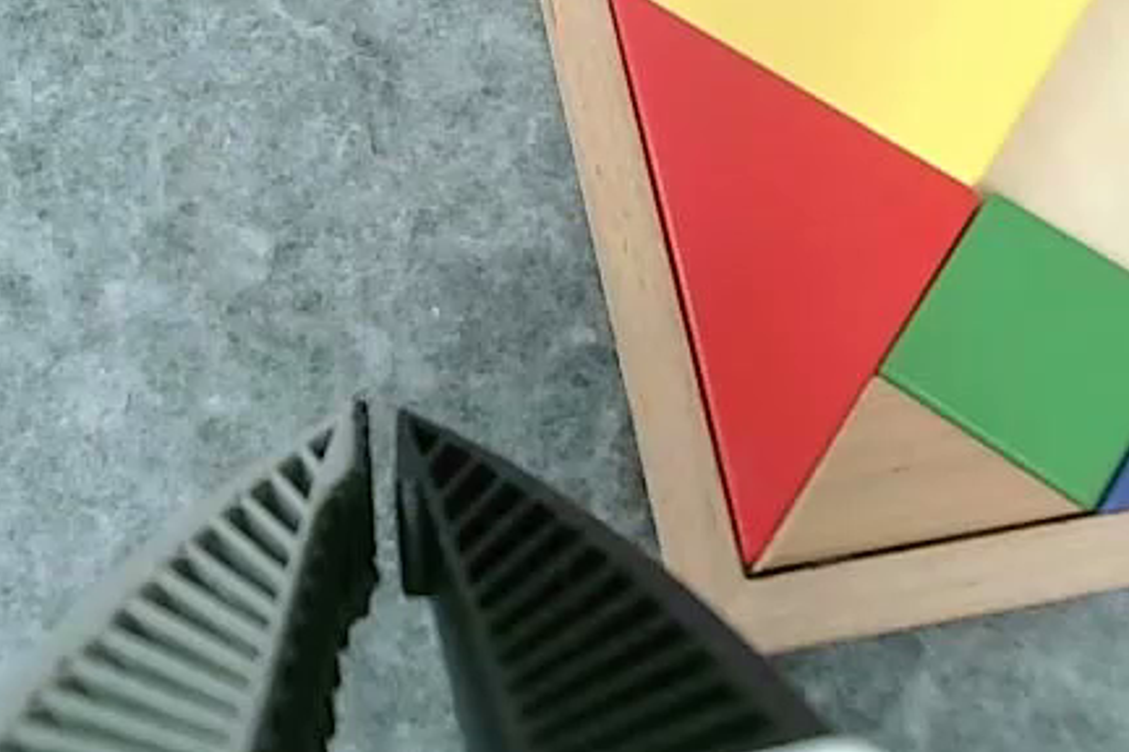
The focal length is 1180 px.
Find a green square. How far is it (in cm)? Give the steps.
Pixel: (1038, 348)
Edge pixels: (984, 440), (1099, 256)
Size in the image = √((1099 − 984)² + (440 − 256)²) = 217 px
Physical size ≈ 3.1 cm
Depth = focal length × physical size ÷ size in the image = 1180 × 3.1 ÷ 217 = 16.9 cm
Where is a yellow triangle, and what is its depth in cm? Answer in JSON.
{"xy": [921, 6], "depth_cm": 17.8}
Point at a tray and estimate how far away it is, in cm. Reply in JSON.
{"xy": [594, 186], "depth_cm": 17.4}
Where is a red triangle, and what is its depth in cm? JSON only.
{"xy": [777, 223], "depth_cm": 17.1}
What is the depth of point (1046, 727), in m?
0.163
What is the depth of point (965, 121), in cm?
17.5
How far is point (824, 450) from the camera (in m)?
0.166
